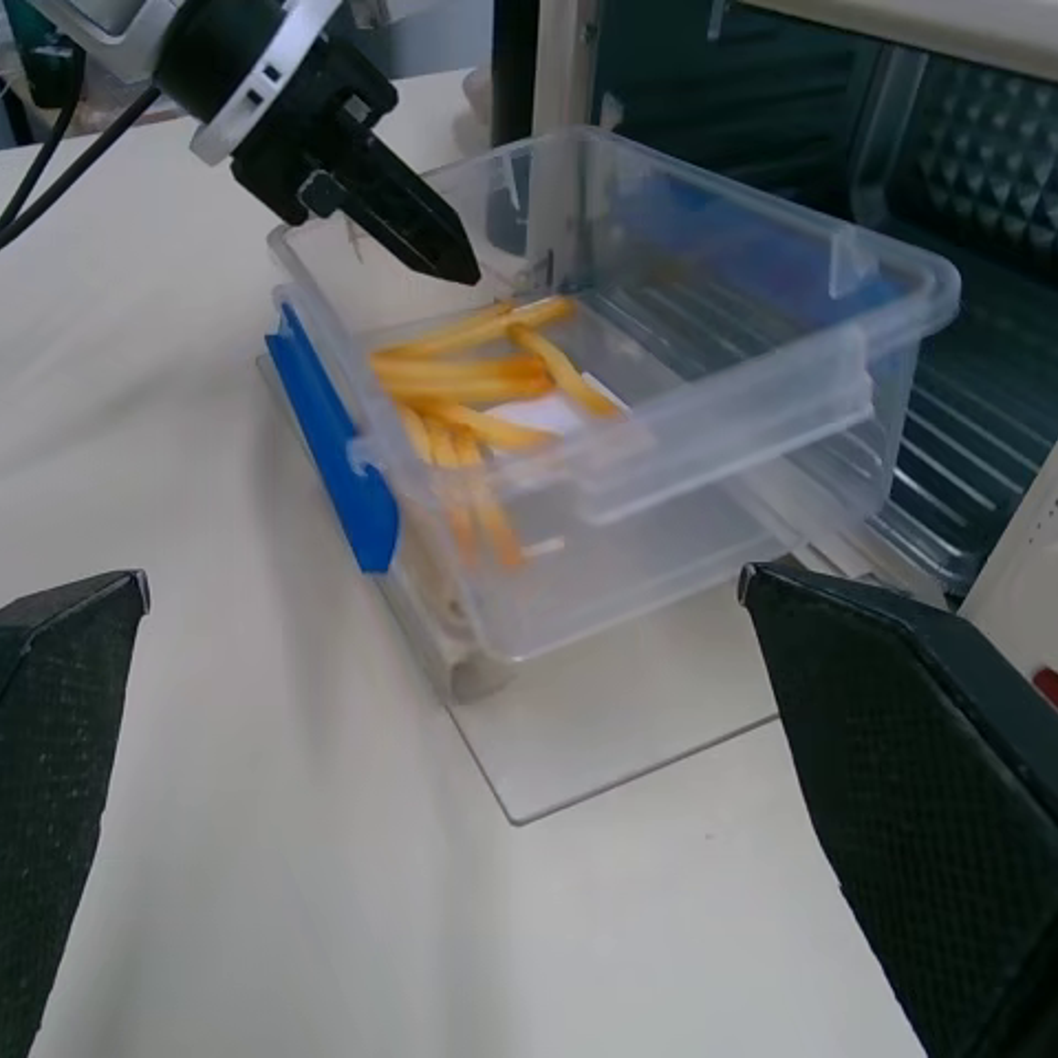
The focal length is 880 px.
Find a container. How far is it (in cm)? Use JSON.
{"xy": [679, 486], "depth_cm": 21.7}
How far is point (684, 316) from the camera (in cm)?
34.3
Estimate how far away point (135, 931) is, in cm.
22.1
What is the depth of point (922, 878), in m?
0.069
